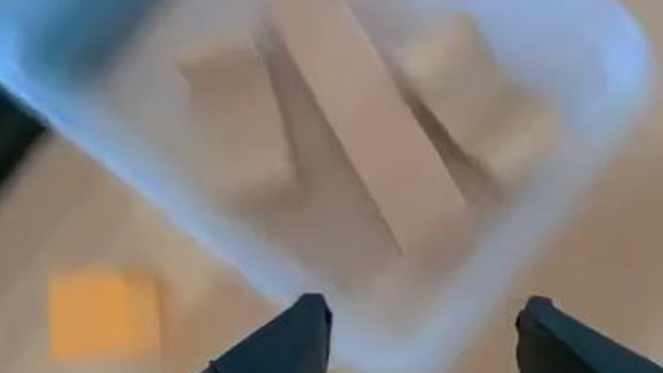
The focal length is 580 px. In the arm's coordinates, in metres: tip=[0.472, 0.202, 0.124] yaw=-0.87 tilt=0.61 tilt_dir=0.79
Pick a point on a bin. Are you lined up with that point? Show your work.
Bin: at (310, 131)
Where the gripper would land if it went straight down: (415, 351)
Error right in the picture ≈ -0.038 m
Error up in the picture ≈ 0.083 m
Picture right, in the arm's axes = (cos(yaw), sin(yaw)) = (cos(-0.87), sin(-0.87)) = (0.645, -0.764)
Picture up, in the arm's axes = (-sin(yaw), cos(yaw)) = (0.764, 0.645)
Move = error right × picture right + error up × picture up = -0.038 × (0.645, -0.764) + 0.083 × (0.764, 0.645) = (0.039, 0.083) m
New position = tip + move = (0.472, 0.202) + (0.039, 0.083) = (0.511, 0.285) m
Length of the move = √(0.039² + 0.083²) = 0.092 m
Lined up (within 0.02 m)? 0.092 ≥ 0.02, so no
